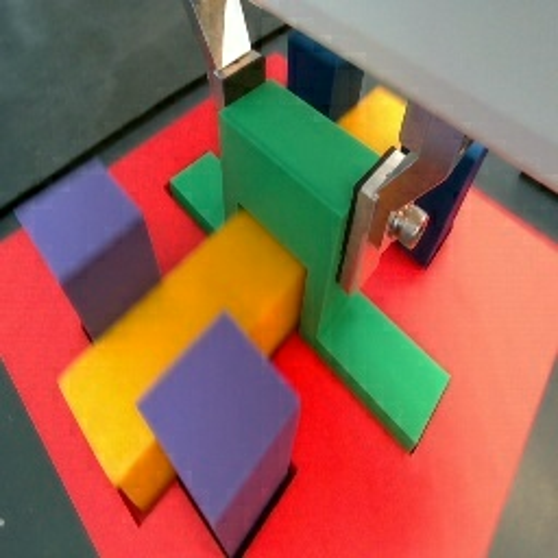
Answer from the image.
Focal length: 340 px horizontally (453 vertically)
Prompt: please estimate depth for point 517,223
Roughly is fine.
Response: 8 inches

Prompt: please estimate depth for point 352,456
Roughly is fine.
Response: 5 inches

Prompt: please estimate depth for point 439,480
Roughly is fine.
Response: 5 inches

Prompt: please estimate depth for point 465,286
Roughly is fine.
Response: 7 inches

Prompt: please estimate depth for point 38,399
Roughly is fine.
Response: 5 inches

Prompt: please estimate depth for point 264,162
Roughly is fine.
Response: 5 inches

